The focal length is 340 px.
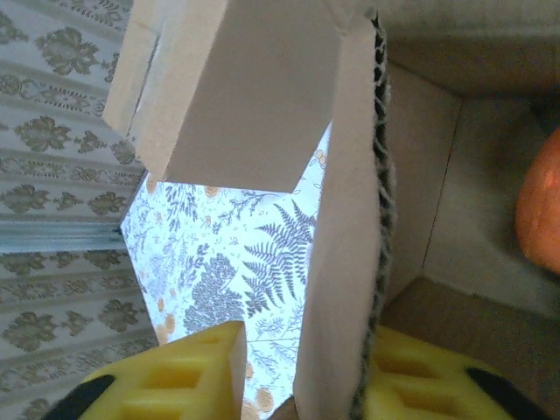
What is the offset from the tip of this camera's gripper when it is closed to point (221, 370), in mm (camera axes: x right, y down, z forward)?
(-14, -3, -27)

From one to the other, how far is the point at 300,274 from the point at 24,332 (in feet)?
1.563

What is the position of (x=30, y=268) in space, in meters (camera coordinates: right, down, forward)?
(-0.457, 0.104, 0.609)

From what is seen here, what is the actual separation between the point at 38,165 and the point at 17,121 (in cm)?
8.9

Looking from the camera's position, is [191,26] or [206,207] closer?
[191,26]

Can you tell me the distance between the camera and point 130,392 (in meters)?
0.060

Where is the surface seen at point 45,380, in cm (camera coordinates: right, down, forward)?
(-35.8, 25.6, 51.0)

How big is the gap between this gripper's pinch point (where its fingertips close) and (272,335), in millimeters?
322

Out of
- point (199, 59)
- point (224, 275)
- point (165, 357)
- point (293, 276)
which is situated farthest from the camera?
point (224, 275)

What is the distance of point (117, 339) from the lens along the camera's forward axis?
2.006ft

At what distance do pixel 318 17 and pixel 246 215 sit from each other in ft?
0.805

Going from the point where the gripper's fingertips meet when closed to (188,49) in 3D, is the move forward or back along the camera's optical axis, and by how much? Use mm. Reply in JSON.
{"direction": "forward", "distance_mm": 146}

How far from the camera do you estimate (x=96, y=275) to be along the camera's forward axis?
26.61 inches

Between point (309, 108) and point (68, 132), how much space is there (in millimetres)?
433

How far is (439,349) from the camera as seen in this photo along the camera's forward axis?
0.233 ft

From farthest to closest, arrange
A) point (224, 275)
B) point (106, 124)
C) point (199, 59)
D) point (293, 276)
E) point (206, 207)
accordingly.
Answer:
point (106, 124) → point (206, 207) → point (224, 275) → point (293, 276) → point (199, 59)

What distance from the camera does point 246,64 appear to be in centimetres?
24.1

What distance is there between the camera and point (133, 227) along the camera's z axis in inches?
25.79

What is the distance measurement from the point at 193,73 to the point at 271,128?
0.082 metres

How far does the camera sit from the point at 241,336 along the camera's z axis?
8.5cm

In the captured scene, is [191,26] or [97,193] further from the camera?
[97,193]

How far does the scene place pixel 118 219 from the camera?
2.420 ft

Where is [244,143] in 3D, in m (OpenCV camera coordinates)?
(-0.032, -0.056, 0.285)

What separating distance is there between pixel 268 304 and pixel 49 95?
1.410 ft

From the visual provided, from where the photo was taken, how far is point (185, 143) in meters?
0.254

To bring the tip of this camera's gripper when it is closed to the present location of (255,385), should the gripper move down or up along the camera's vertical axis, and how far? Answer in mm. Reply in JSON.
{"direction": "down", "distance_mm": 177}

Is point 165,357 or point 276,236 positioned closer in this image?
point 165,357
